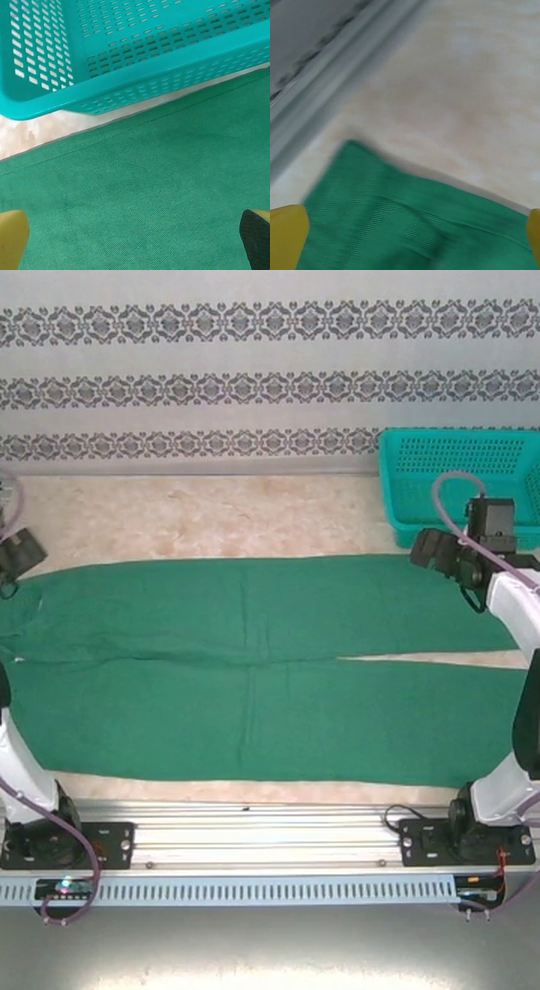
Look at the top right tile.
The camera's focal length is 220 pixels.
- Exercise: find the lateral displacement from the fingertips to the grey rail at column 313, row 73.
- 10.1 cm to the left
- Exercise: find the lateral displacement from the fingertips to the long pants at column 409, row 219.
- 0.6 cm to the left
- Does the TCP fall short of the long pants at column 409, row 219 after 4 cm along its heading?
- Yes
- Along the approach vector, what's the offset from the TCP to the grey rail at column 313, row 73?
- 14.8 cm
